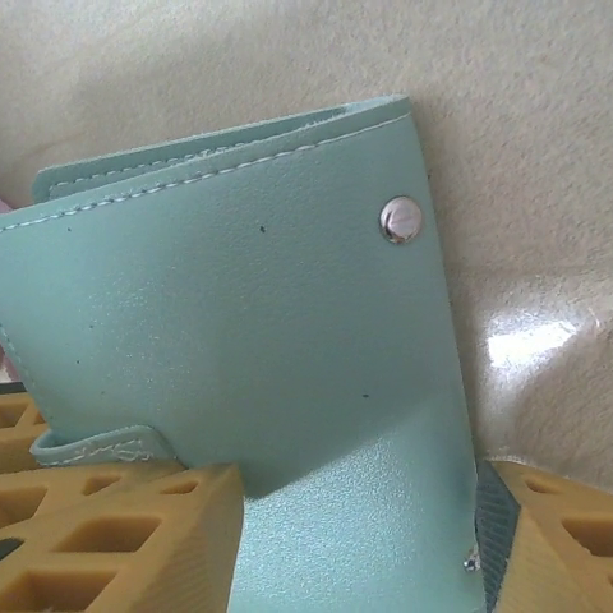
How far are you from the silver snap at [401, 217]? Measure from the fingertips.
I estimate 5.3 centimetres.
